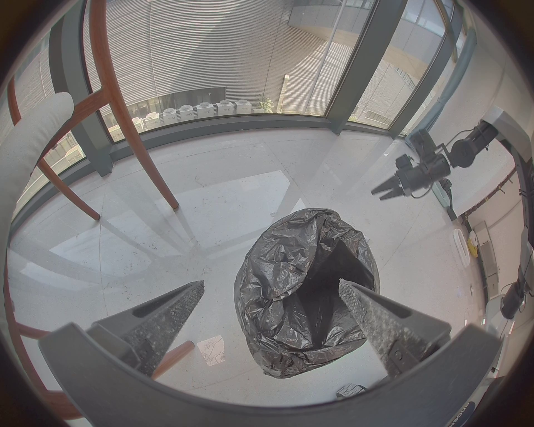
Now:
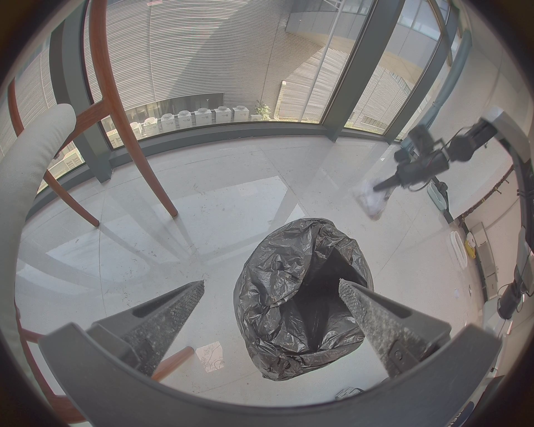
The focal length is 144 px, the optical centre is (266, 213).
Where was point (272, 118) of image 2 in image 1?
[275, 111]
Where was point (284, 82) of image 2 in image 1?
[287, 76]
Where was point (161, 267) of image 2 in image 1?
[162, 260]
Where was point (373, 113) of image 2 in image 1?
[378, 108]
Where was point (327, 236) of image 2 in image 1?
[332, 227]
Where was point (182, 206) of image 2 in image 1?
[183, 198]
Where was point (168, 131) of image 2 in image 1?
[170, 123]
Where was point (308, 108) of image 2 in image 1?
[311, 102]
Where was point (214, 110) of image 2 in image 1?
[216, 104]
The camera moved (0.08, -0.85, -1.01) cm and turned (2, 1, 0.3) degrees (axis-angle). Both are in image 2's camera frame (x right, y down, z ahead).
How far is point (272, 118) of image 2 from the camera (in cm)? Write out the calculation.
Same point in image 1: (275, 111)
Lens distortion: too large to triangulate
Estimated depth ≈ 78.9 cm
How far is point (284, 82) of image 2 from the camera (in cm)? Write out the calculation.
Same point in image 1: (287, 76)
Lens distortion: too large to triangulate
Estimated depth ≈ 60.9 cm
